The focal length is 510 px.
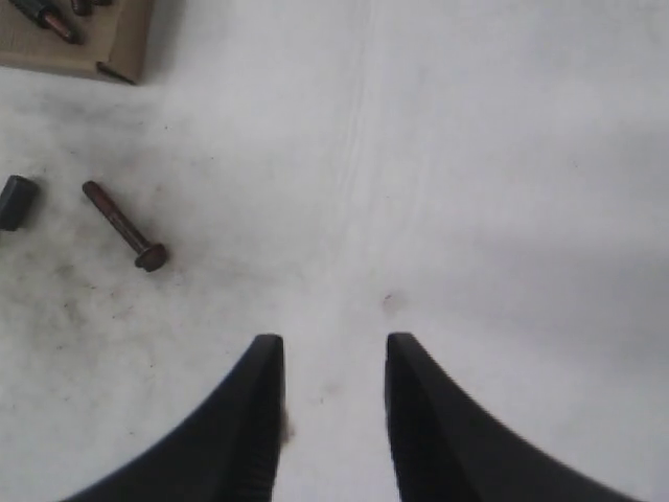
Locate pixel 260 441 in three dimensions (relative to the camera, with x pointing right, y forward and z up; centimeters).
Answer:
(-1.2, 8.6, -3.6)

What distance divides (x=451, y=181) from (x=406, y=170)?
0.027 meters

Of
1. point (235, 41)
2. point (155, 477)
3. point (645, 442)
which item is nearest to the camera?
point (155, 477)

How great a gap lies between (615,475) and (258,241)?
244 mm

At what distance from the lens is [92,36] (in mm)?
341

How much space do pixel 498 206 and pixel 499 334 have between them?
0.074 m

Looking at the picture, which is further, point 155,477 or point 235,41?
point 235,41

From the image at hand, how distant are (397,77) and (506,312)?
0.501ft

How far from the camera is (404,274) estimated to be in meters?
0.308

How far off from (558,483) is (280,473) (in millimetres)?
289

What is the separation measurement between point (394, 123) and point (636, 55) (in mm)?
138

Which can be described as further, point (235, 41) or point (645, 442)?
point (235, 41)

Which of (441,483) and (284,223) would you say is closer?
(441,483)

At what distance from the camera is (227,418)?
0.080 metres

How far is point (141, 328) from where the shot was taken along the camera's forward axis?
0.335 m

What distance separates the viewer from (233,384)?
0.297ft

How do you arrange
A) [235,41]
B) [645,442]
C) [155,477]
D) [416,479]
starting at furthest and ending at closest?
[235,41], [645,442], [416,479], [155,477]

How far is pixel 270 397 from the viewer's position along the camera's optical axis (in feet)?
0.312

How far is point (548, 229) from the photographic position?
0.294 m

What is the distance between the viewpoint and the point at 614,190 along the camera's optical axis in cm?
28.9

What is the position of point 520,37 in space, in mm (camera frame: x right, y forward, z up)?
(107, 298, 110)

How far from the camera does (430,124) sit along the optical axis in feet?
1.005

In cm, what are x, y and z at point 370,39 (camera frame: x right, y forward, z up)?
(2.1, 31.3, 11.5)
